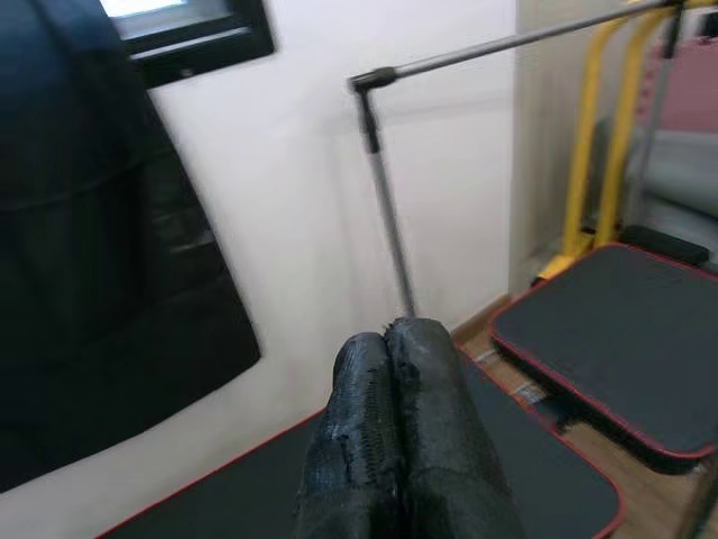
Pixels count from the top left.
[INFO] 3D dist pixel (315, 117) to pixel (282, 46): 0.111 metres
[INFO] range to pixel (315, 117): 0.713 metres
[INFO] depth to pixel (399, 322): 0.099 metres
